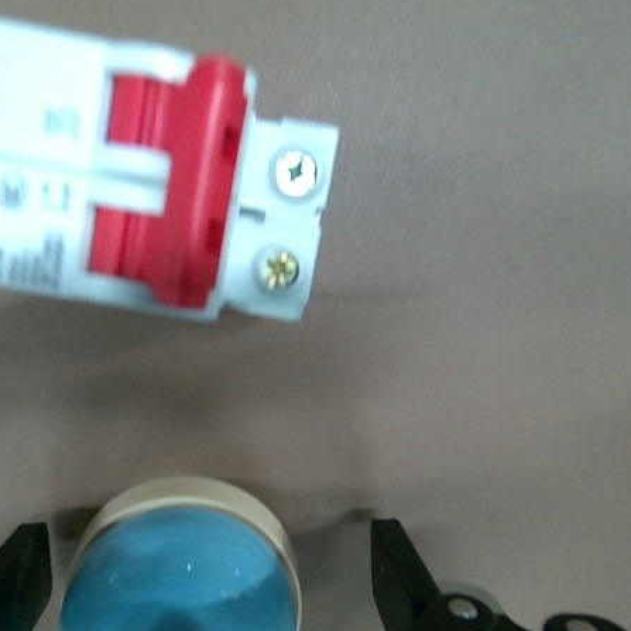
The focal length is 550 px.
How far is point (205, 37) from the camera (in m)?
0.133
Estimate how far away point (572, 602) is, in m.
0.159
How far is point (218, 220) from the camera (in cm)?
7.0
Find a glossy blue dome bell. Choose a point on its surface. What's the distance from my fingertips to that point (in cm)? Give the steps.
Where the fingertips would meet: at (209, 531), depth ~ 16.4 cm
Glossy blue dome bell: at (181, 592), depth ~ 11.8 cm
Ahead = object depth - fingertip depth = 11.8 - 16.4 = -4.6 cm
Right of the fingertips ~ -0.3 cm
Down from the fingertips ~ -0.4 cm
Distance = sqrt(ahead**2 + right**2 + down**2) = sqrt((-4.6)**2 + (-0.3)**2 + (-0.4)**2) = 4.6 cm
